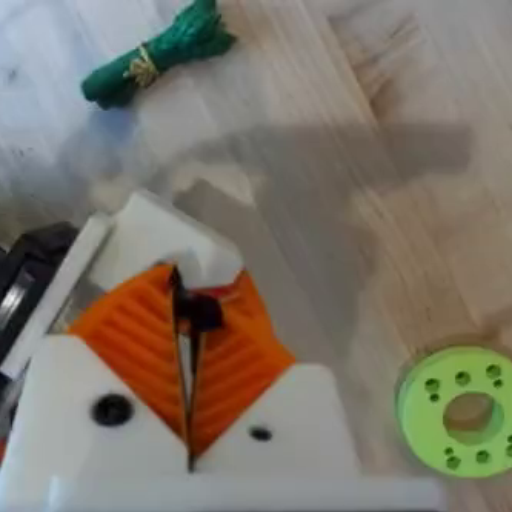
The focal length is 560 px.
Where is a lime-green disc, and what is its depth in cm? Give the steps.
Position in the image: (471, 451)
Opposite edges: (470, 346), (470, 477)
Size in pixels = 477 − 346 = 131 px
Actual size ≈ 9.1 cm
Depth = focal length × actual size ÷ size in pixels = 560 × 9.1 ÷ 131 = 38.9 cm
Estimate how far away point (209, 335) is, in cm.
17.2
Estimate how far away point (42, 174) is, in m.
0.402
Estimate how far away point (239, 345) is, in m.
0.170
